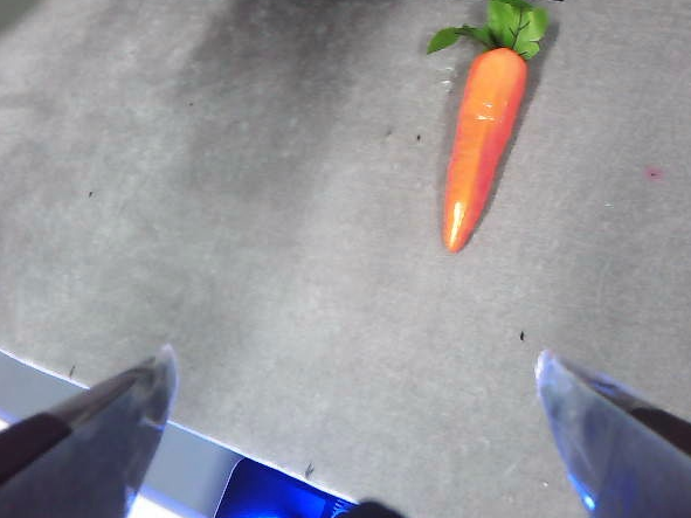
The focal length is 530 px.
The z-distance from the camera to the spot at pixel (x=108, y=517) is 10 cm.
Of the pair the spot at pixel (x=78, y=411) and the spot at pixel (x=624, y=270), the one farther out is the spot at pixel (x=624, y=270).
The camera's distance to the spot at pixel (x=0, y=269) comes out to 48 cm.
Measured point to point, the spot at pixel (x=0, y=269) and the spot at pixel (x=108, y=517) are 46 cm apart.
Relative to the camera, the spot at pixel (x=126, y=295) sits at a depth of 43 cm.
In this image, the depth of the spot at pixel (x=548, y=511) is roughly 29 cm.
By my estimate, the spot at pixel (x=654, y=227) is 32 cm from the camera.
